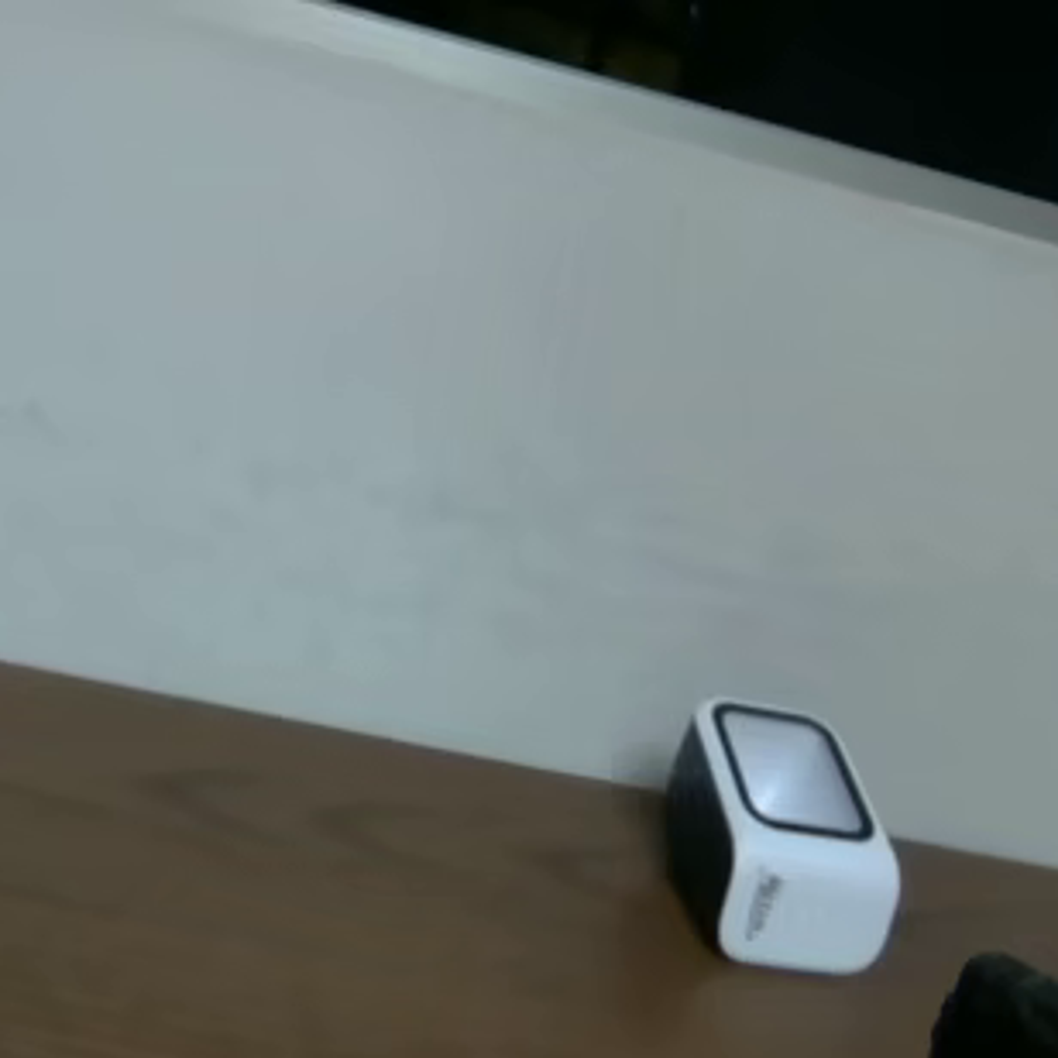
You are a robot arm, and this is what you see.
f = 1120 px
Prompt: Looking at the white barcode scanner located at x=778, y=843, how wide is it?
a: 217 millimetres
b: 108 millimetres
Response: b

Prompt: depth of the white barcode scanner located at x=778, y=843
a: 515 millimetres
b: 238 millimetres
Response: a

